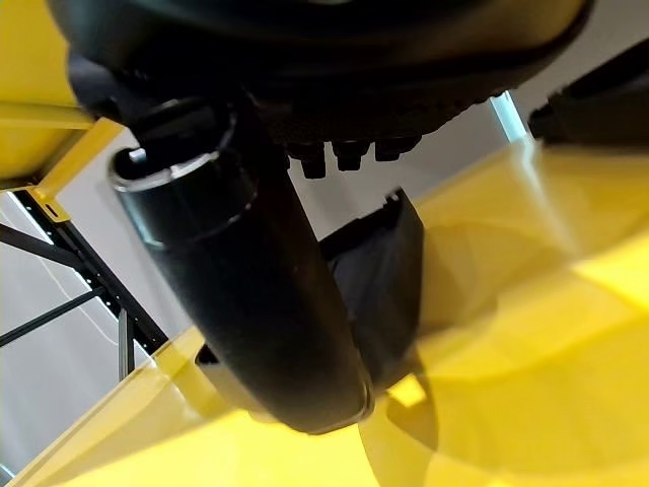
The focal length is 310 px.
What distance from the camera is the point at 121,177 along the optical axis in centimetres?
5.1

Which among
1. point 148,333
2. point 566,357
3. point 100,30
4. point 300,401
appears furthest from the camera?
point 148,333

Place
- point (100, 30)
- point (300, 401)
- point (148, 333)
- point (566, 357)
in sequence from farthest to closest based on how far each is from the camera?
point (148, 333) > point (566, 357) > point (300, 401) > point (100, 30)

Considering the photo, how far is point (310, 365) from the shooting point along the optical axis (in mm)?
70

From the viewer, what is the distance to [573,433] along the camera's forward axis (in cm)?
9.2

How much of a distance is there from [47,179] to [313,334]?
0.761 m

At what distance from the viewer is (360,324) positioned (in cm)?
13.4

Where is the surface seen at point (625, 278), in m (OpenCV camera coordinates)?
(0.129, 0.011, 0.129)

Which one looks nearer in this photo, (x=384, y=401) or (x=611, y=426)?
(x=611, y=426)

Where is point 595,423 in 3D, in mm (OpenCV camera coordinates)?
(83, 52, 91)

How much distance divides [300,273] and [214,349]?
0.084 ft

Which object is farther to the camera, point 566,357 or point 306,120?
point 566,357

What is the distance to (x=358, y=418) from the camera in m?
0.087

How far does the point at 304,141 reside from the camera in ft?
0.232

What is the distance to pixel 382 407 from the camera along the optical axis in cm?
13.1

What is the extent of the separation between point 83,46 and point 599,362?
16.2cm

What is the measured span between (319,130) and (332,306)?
39 mm

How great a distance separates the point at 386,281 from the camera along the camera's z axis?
0.152 metres

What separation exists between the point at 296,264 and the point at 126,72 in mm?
42

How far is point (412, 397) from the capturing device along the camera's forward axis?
133mm

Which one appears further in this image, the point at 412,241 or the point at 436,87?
the point at 412,241

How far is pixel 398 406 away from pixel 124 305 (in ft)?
2.376

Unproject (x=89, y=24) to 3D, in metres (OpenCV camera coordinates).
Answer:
(-0.032, -0.032, 0.041)
